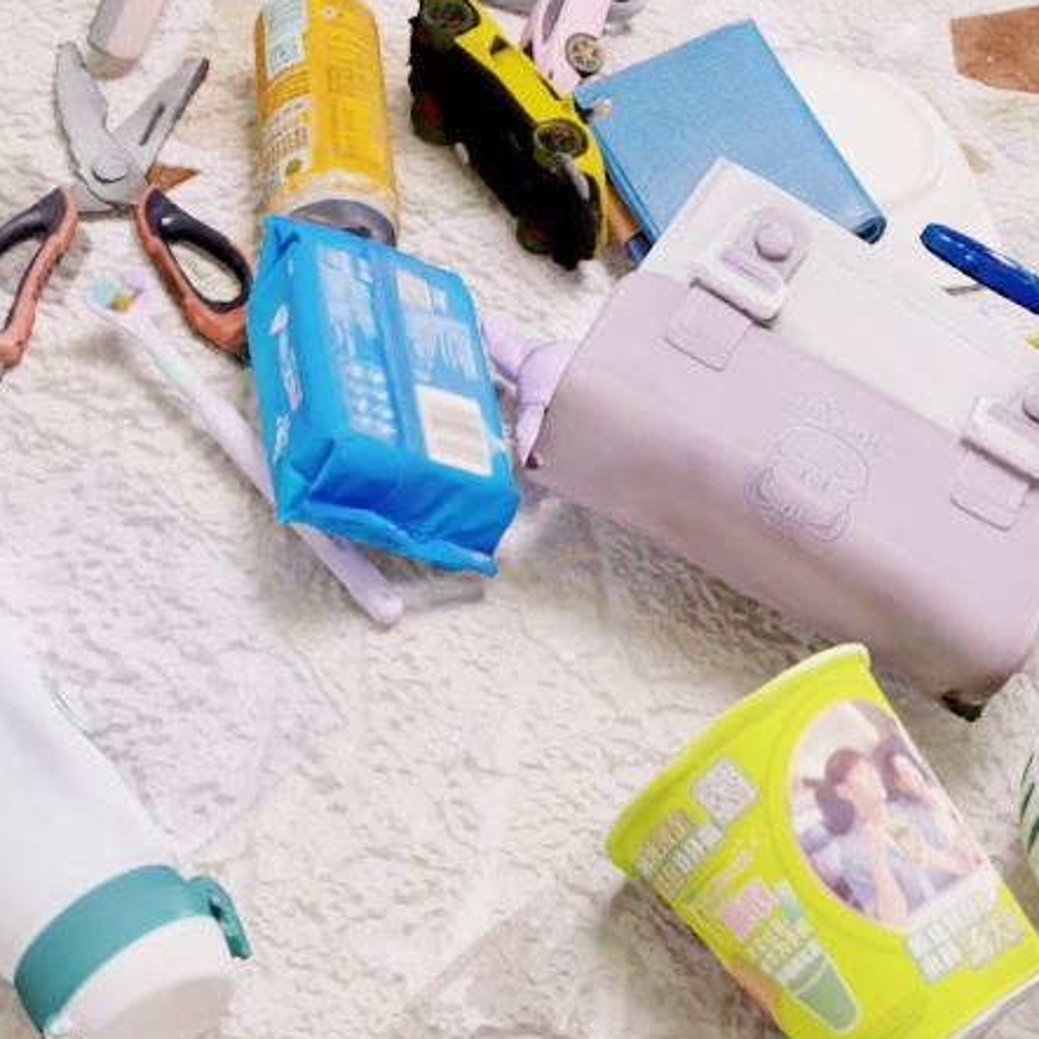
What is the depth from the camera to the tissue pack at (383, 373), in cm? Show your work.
Edge pixels: (271, 216), (492, 573)
Actual size across the view ~ 16.4 cm
Size in the image = sqrt((492 - 271)**2 + (573 - 216)**2) = 420 px
Focal length ~ 2150 px
Distance = focal length * actual size / size in the image = 2150 * 16.4 / 420 = 84.0 cm
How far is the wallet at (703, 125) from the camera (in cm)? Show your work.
Edge pixels: (578, 94), (883, 230)
Actual size across the view ~ 14.8 cm
Size in the image = sqrt((883 - 578)**2 + (230 - 94)**2) = 334 px
Distance = focal length * actual size / size in the image = 2150 * 14.8 / 334 = 95.3 cm
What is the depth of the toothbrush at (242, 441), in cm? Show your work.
Edge pixels: (97, 269), (404, 609)
Actual size across the view ~ 17.8 cm
Size in the image = sqrt((404 - 97)**2 + (609 - 269)**2) = 458 px
Distance = focal length * actual size / size in the image = 2150 * 17.8 / 458 = 83.6 cm
